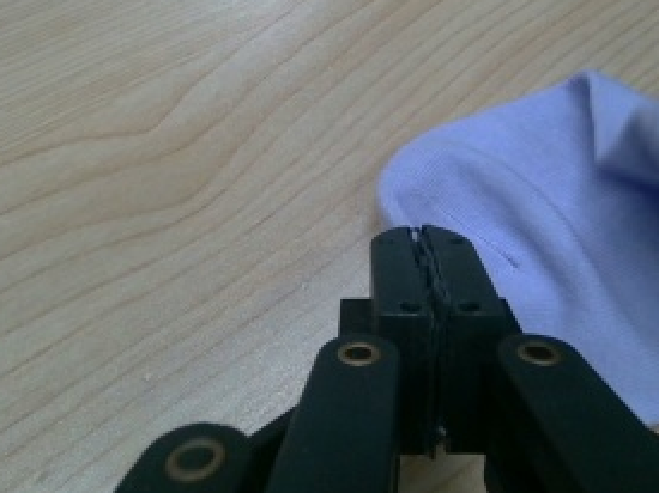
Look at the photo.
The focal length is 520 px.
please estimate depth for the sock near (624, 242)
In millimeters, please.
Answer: 99 mm
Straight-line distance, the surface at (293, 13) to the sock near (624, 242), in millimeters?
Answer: 114 mm
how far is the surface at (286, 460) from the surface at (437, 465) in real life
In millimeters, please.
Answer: 54 mm
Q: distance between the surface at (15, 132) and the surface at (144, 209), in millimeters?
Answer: 43 mm
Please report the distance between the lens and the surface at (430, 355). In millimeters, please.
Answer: 75 mm
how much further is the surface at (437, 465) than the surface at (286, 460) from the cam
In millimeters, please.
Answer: 44 mm
